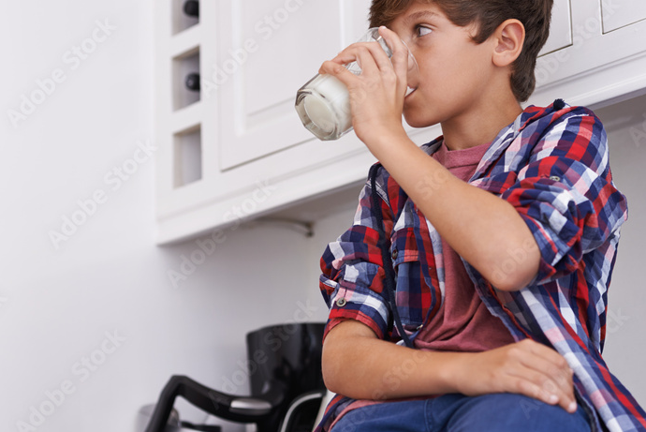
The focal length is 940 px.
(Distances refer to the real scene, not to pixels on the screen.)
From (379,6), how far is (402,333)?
14.7 inches

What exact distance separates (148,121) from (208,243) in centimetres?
26

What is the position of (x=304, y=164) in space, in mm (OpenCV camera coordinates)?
(-30, -83, 1533)

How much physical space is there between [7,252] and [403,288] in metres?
0.87

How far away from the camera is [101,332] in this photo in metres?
1.68

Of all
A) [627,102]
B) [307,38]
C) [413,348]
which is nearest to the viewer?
[413,348]

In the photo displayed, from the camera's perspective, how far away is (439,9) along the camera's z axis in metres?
1.04

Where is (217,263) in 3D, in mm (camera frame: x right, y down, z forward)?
(-208, 94, 1862)

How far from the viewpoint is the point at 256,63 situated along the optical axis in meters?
1.66

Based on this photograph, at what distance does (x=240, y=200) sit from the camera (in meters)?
1.64

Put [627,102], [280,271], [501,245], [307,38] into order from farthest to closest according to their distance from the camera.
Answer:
1. [280,271]
2. [307,38]
3. [627,102]
4. [501,245]

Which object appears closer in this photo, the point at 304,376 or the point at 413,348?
the point at 413,348

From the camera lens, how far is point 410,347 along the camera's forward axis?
0.97 meters

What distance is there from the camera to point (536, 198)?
83 centimetres

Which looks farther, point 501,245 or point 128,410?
point 128,410

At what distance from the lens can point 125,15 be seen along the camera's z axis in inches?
72.6

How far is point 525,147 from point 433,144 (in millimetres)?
210

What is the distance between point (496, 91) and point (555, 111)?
12cm

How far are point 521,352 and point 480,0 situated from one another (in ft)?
1.42

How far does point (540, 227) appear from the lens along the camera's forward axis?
0.82 metres

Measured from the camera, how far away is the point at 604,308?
0.96 m

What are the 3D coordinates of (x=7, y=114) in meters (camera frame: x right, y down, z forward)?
(-0.55, -0.18, 1.64)
